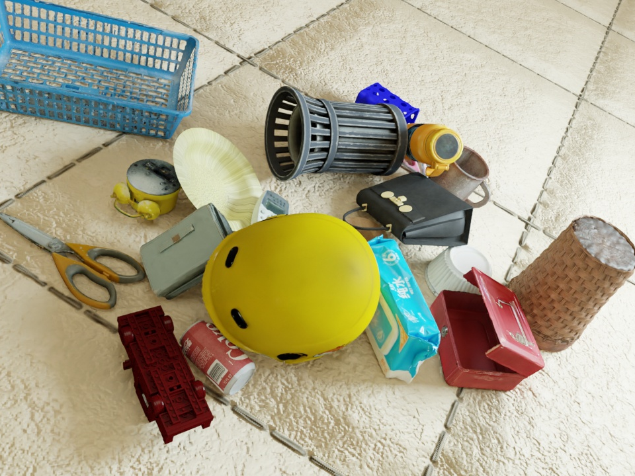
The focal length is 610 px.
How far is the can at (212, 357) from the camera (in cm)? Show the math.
Edges: (187, 329), (245, 384)
True size ≈ 10.4 cm
Size in pixels = √((245 - 187)² + (384 - 329)²) = 80 px
Distance from the camera = focal length × true size / size in pixels = 610 × 10.4 / 80 = 79.3 cm
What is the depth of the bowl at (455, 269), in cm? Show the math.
Edges: (425, 270), (492, 270)
True size ≈ 11.5 cm
Size in pixels = 492 - 425 = 67 px
Distance from the camera = focal length × true size / size in pixels = 610 × 11.5 / 67 = 104.7 cm
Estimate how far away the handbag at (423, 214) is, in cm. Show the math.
Edges: (375, 185), (465, 244)
True size ≈ 18.8 cm
Size in pixels = √((465 - 375)² + (244 - 185)²) = 108 px
Distance from the camera = focal length × true size / size in pixels = 610 × 18.8 / 108 = 106.2 cm
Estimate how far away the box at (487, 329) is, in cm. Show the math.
Edges: (465, 274), (512, 389)
True size ≈ 19.5 cm
Size in pixels = √((512 - 465)² + (389 - 274)²) = 124 px
Distance from the camera = focal length × true size / size in pixels = 610 × 19.5 / 124 = 95.9 cm
